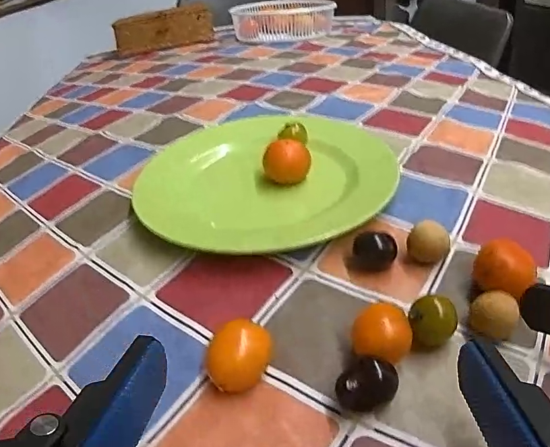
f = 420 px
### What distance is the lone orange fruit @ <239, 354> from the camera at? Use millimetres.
approx. 187 mm

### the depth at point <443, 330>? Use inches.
approx. 7.6 in

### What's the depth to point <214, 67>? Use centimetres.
approx. 72.7 cm

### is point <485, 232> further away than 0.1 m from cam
yes

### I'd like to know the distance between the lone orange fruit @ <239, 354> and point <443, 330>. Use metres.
approx. 0.102 m

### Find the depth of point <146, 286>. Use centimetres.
approx. 26.5 cm

